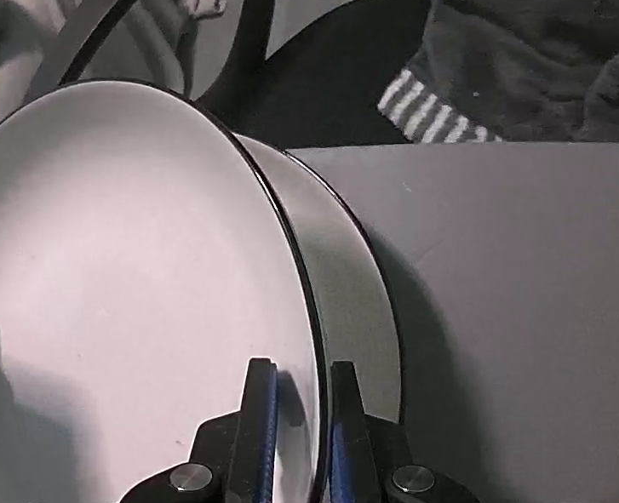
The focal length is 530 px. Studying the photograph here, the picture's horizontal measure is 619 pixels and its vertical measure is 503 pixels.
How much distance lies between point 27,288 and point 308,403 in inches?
4.73

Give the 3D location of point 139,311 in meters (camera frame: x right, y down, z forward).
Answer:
(-0.053, 0.019, 0.158)

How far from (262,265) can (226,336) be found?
0.02 m

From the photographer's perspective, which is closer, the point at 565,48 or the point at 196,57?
the point at 565,48

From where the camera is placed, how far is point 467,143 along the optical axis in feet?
0.58

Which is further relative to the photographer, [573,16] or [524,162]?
[573,16]

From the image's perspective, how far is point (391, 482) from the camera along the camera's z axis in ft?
0.26

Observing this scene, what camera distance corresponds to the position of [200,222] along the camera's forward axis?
0.481 ft

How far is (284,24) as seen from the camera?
1043 mm

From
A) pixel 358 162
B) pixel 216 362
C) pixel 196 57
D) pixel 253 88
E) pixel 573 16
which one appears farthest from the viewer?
pixel 196 57

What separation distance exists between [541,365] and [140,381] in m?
0.13

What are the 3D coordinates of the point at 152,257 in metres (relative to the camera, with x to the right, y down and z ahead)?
(-0.048, 0.002, 0.156)

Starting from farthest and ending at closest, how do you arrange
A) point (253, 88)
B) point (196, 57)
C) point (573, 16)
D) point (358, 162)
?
point (196, 57) > point (253, 88) > point (573, 16) > point (358, 162)

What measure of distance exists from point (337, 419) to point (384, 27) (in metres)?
0.42

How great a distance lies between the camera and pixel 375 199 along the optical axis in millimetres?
183

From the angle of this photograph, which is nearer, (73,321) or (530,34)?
(73,321)

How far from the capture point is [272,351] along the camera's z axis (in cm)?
13.1

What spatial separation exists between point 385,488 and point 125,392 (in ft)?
0.35

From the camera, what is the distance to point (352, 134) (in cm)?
43.1

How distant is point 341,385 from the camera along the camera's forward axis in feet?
0.35

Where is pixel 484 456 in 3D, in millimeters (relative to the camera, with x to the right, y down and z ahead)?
(56, 65, 153)

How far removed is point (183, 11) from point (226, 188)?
43.71 inches

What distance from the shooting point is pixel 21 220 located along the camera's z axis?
169 mm
